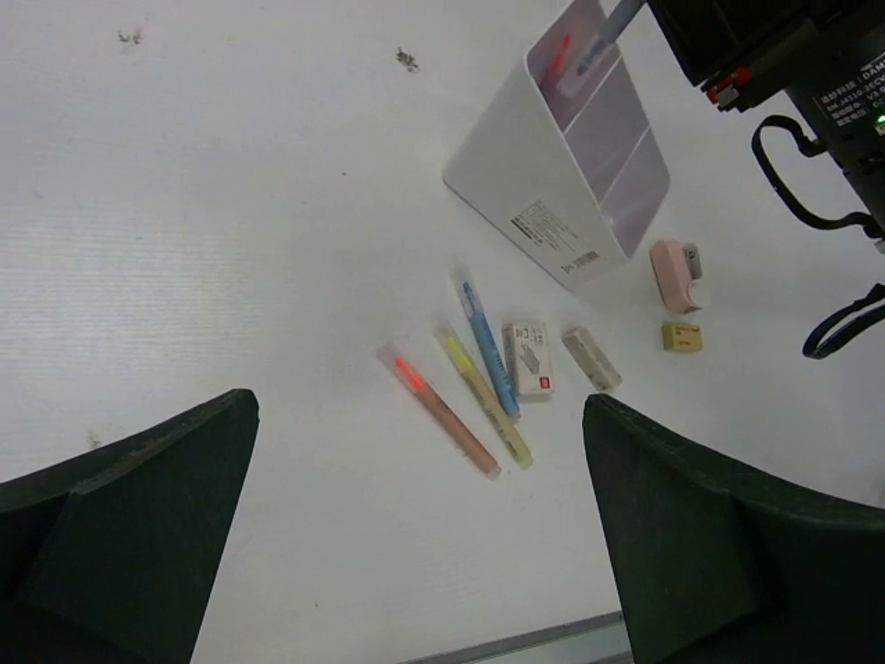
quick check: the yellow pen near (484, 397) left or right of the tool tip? right
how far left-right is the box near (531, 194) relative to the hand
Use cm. right 7.0
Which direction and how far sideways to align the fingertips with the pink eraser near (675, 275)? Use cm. right 20.7
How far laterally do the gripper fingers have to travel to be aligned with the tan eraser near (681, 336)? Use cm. right 21.1
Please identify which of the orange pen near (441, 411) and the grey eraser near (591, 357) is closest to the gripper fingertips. orange pen
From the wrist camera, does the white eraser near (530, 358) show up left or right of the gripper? right
